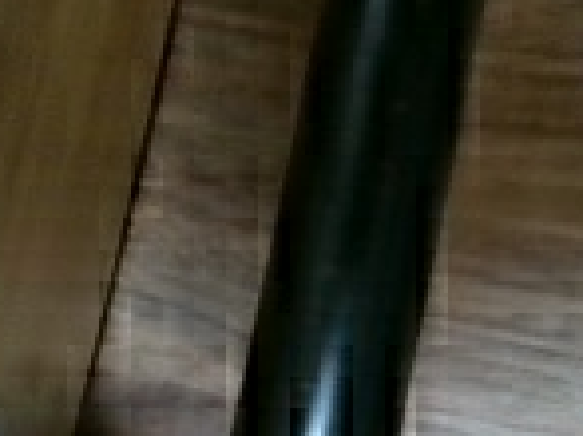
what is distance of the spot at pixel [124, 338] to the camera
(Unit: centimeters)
Relative to the camera, the spot at pixel [124, 338] sits at a depth of 22.6 centimeters.
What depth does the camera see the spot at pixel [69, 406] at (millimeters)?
Along the camera's viewing axis, the spot at pixel [69, 406] is 212 millimeters out.
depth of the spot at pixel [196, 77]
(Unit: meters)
Looking through the camera, the spot at pixel [196, 77] is about 0.233 meters away.
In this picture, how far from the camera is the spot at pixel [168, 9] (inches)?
From the lens, the spot at pixel [168, 9] is about 9.0 inches away.
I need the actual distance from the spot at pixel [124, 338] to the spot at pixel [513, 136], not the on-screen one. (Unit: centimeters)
In the real scene, the spot at pixel [124, 338] and the spot at pixel [513, 136] are separated by 8.1 centimeters, point to point.
